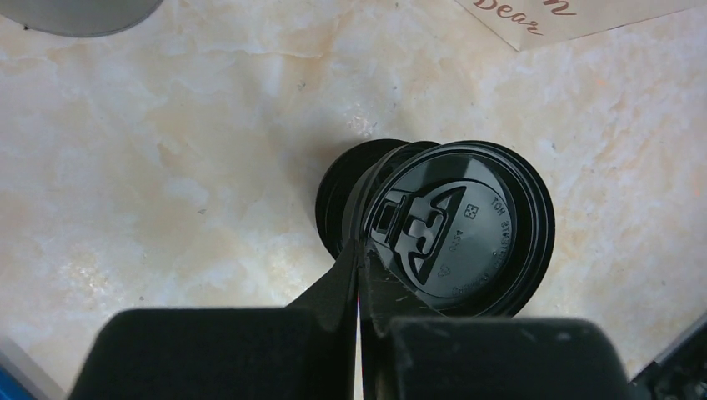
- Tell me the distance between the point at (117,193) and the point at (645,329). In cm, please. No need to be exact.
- Around 52 centimeters, point to point.
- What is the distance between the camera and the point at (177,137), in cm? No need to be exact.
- Roughly 21 centimeters.
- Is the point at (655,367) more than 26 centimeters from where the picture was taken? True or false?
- true
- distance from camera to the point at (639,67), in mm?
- Approximately 333 millimeters.
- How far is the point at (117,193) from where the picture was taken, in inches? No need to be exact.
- The camera is 8 inches from the point at (117,193).
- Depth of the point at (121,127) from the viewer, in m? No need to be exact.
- Roughly 0.20 meters.
